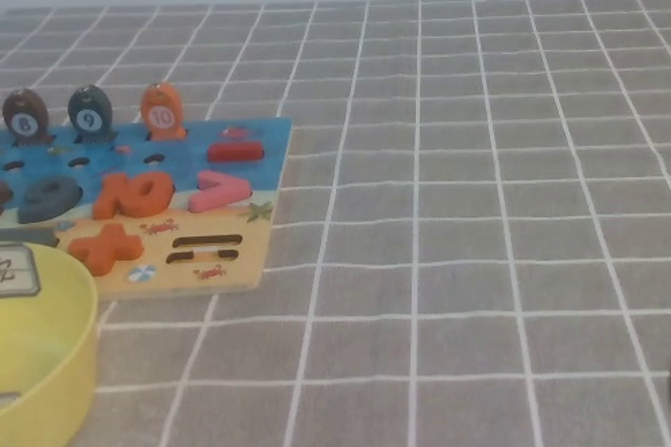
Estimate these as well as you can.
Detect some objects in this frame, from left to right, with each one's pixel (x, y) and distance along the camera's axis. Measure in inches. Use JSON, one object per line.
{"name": "black numbered peg", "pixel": [24, 112], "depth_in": 19.6}
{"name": "black numbered peg", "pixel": [89, 108], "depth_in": 19.6}
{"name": "orange puzzle piece", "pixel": [100, 253], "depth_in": 16.0}
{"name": "orange puzzle piece", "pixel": [150, 193], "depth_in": 17.7}
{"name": "orange numbered peg", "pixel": [161, 107], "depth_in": 19.5}
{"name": "pink puzzle piece", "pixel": [216, 189], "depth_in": 17.9}
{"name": "wooden puzzle board", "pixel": [226, 249], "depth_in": 16.4}
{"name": "red puzzle piece", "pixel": [240, 150], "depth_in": 19.1}

